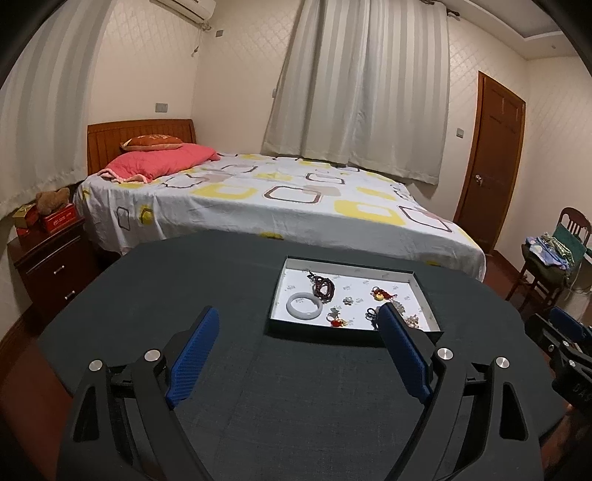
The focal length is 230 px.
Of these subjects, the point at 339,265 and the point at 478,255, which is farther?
the point at 478,255

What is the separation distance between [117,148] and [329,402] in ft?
5.776

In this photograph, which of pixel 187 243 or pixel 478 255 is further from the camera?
pixel 478 255

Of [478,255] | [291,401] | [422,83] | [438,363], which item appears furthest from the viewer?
[422,83]

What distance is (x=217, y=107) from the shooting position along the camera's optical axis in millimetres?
1843

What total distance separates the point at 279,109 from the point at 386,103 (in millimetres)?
947

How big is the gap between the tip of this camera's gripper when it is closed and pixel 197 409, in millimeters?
240

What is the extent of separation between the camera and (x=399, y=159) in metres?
1.775

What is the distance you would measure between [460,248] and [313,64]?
1.891 meters

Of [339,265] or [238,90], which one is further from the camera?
[238,90]

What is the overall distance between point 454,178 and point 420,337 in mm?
2417

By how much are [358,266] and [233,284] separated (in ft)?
0.965

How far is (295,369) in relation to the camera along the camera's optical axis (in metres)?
0.305

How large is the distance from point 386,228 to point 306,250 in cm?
27.1

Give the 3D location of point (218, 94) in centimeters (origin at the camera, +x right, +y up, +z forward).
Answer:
(-79.4, 152.1, 177.8)

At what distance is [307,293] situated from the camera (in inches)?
17.95

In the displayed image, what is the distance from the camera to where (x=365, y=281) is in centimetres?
52.5

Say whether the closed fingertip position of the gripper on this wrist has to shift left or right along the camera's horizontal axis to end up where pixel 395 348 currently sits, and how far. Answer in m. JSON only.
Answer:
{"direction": "right", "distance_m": 0.044}

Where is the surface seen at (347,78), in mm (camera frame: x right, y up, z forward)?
(420, 1465, 1535)

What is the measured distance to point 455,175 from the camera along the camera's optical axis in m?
1.795

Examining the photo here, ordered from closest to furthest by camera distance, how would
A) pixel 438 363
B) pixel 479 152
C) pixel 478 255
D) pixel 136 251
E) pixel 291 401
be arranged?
pixel 438 363
pixel 291 401
pixel 136 251
pixel 478 255
pixel 479 152

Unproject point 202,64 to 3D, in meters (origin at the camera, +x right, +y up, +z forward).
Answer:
(-1.001, 1.896, 1.613)

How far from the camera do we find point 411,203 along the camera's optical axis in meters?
1.103

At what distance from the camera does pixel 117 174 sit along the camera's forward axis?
921mm

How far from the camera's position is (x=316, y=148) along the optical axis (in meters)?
1.860

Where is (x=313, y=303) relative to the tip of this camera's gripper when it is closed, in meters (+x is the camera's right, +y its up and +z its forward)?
(0.029, -0.076, 0.313)

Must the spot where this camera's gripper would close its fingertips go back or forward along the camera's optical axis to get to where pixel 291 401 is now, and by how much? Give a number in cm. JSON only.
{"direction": "forward", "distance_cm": 12.7}
